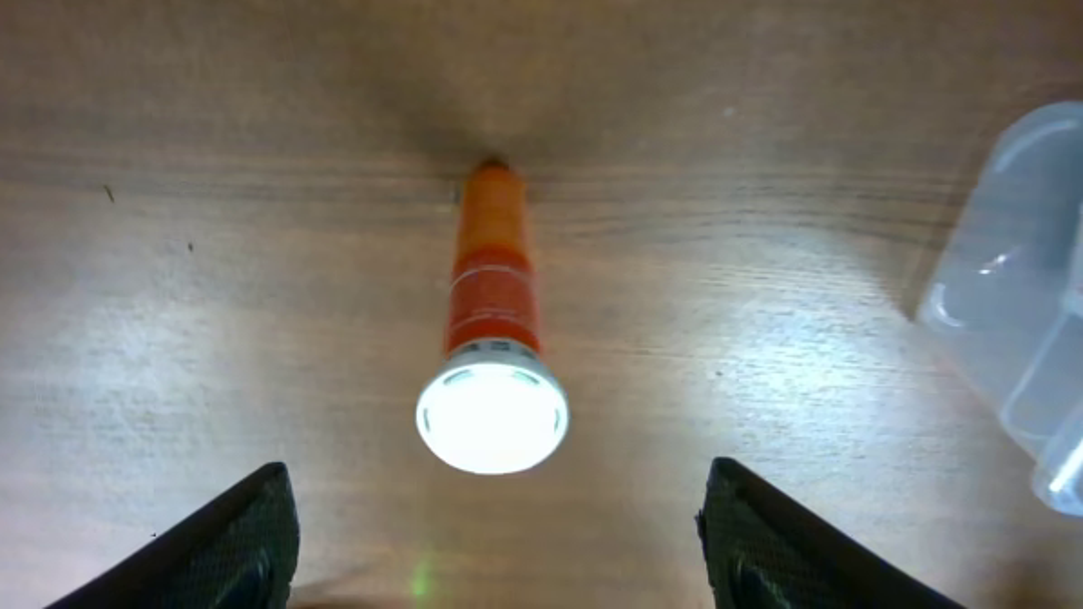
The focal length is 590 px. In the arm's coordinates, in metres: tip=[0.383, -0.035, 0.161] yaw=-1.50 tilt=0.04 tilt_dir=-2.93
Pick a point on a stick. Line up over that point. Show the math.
Stick: pixel (491, 348)
Spot straight below the gripper: (501, 311)
Error right in the picture ≈ -0.001 m
Error up in the picture ≈ -0.003 m
Picture right, in the arm's axes = (cos(yaw), sin(yaw)) = (cos(-1.50), sin(-1.50)) = (0.071, -0.997)
Picture up, in the arm's axes = (-sin(yaw), cos(yaw)) = (0.997, 0.071)
Move = error right · picture right + error up · picture up = -0.001 · (0.071, -0.997) + (-0.003) · (0.997, 0.071) = (-0.003, 0.001) m
Goal = tip + move = (0.383, -0.035) + (-0.003, 0.001) = (0.380, -0.034) m
Length of the move = √((-0.003)² + 0.001²) = 0.003 m
Lined up already (within 0.02 m)? 0.003 < 0.02, so yes
